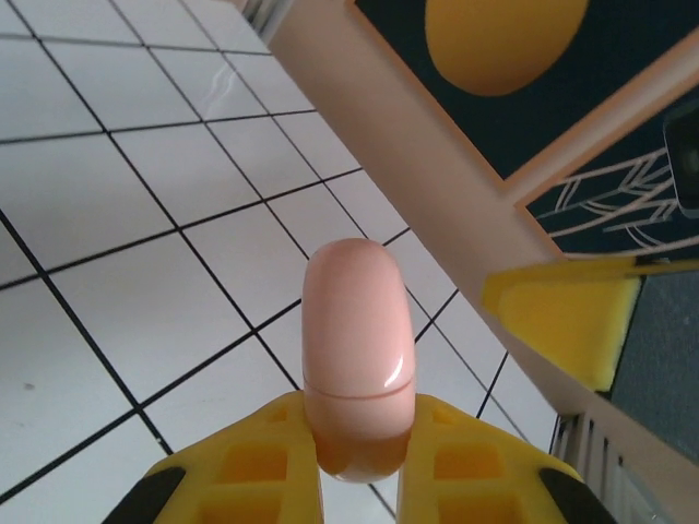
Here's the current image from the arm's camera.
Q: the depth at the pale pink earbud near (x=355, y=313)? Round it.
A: about 7 cm
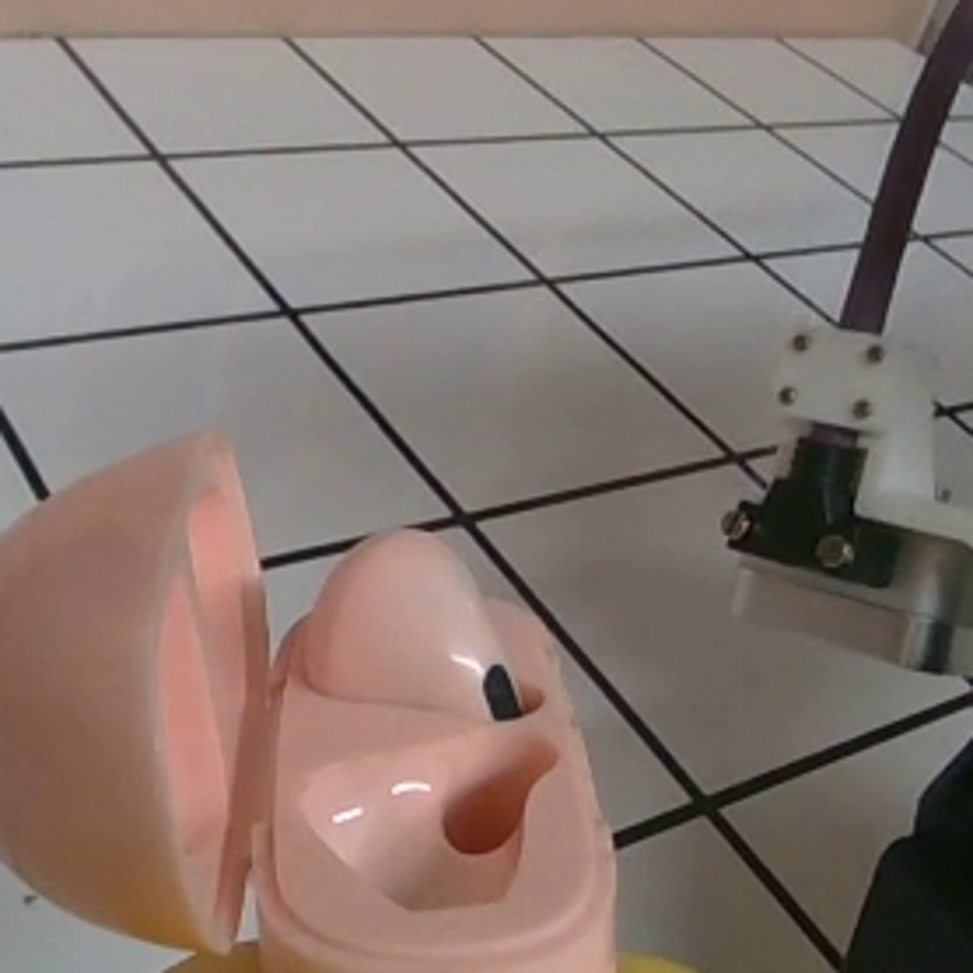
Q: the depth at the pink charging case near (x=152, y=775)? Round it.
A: about 7 cm
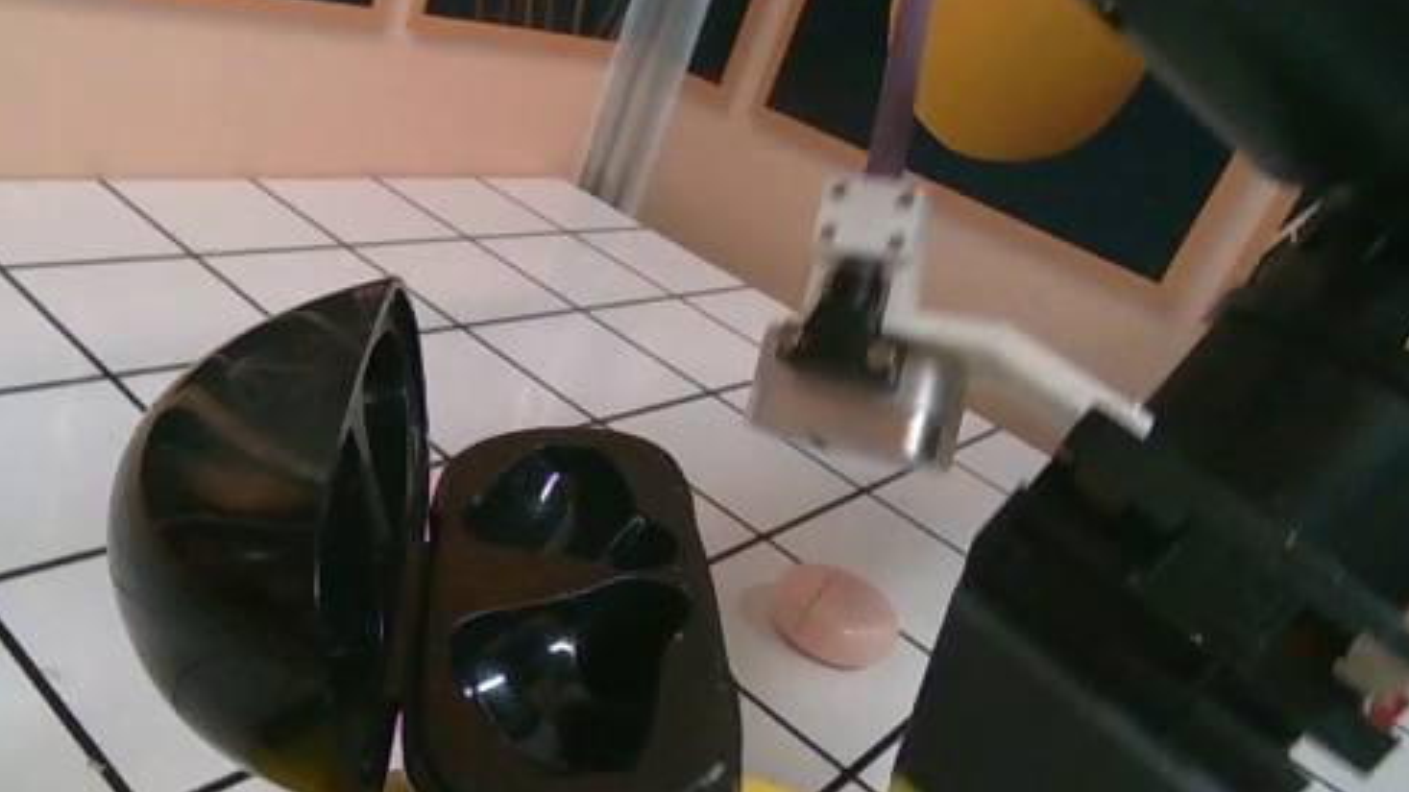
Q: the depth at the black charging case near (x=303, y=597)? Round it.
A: about 6 cm
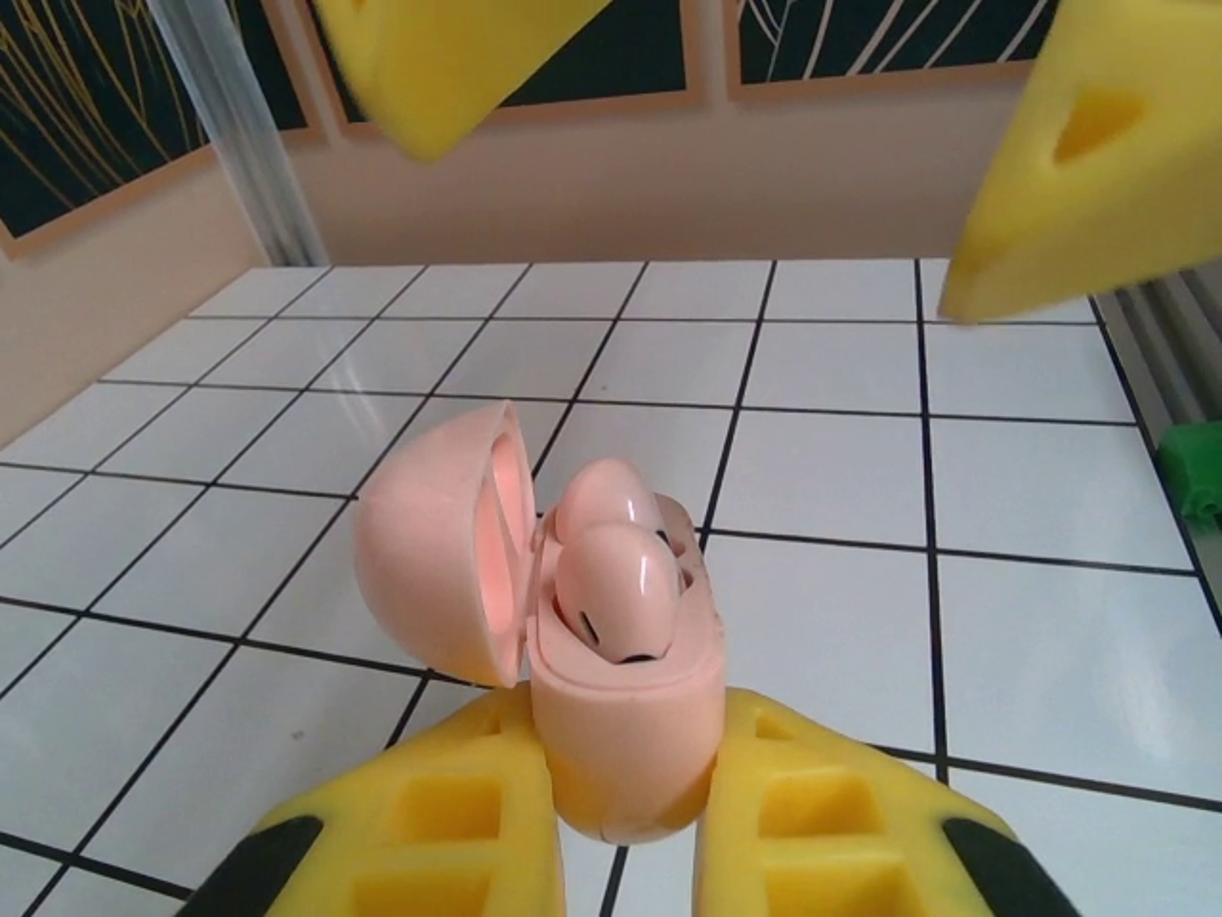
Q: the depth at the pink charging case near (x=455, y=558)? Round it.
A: about 7 cm
